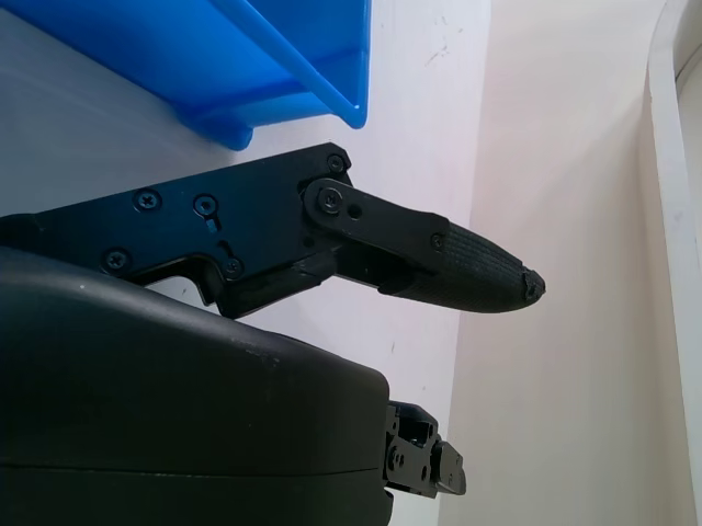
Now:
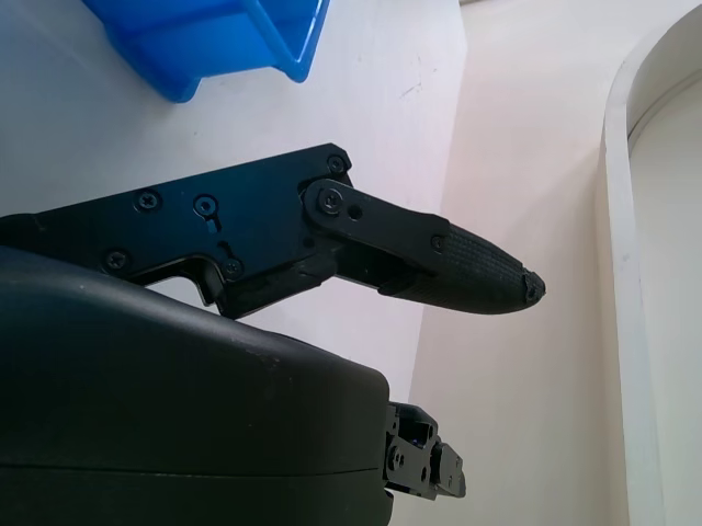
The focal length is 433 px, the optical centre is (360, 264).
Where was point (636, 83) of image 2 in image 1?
[685, 21]
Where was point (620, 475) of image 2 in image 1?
[679, 444]
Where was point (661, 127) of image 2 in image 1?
out of view
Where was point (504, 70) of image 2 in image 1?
[531, 23]
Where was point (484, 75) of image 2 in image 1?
[510, 30]
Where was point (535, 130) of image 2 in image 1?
[569, 85]
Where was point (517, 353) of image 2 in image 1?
[560, 322]
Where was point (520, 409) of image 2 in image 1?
[567, 379]
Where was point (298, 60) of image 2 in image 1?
moved
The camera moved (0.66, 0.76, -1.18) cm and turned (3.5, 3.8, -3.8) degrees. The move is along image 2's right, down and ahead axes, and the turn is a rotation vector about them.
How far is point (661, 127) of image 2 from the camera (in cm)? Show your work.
Same point in image 1: out of view, so can't triangulate
Depth by eye ≈ 75.1 cm
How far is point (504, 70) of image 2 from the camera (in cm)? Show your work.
Same point in image 1: (531, 23)
Lens distortion: small
Without the rotation = (531, 23) rotated by (-3.5, -3.8, 3.8) degrees = (508, 72)
Disparity in x = 508 − 504 = 4 px, too small to triangulate
Depth by eye ≈ 94.5 cm
